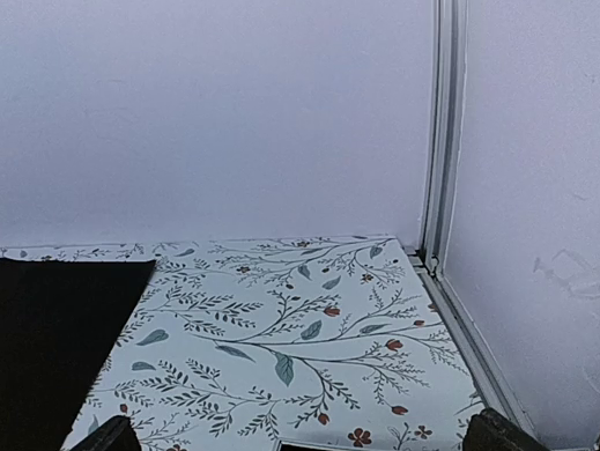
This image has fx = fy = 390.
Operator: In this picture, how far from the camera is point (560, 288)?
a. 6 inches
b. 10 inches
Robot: b. 10 inches
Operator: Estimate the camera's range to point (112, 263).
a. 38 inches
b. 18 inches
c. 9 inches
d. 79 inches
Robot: b. 18 inches
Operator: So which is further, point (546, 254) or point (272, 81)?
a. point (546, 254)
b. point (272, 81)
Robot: b. point (272, 81)
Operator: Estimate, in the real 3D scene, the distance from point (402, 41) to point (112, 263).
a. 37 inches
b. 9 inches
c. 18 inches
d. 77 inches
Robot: c. 18 inches
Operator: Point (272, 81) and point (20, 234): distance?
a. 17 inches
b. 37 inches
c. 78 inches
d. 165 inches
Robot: a. 17 inches
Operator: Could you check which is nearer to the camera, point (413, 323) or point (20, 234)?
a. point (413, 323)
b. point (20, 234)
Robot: a. point (413, 323)
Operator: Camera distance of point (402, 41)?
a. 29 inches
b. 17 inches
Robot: b. 17 inches
